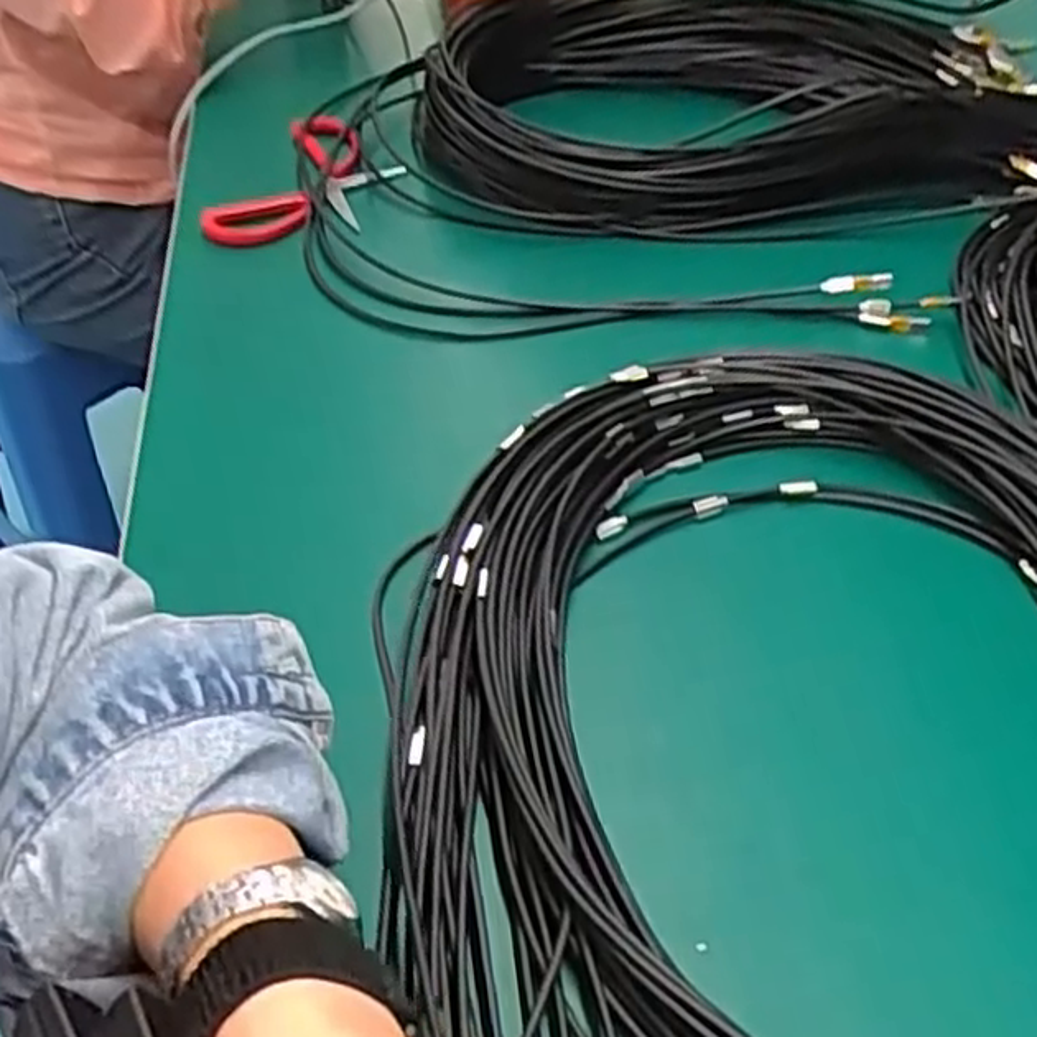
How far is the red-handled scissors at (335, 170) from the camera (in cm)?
72.6
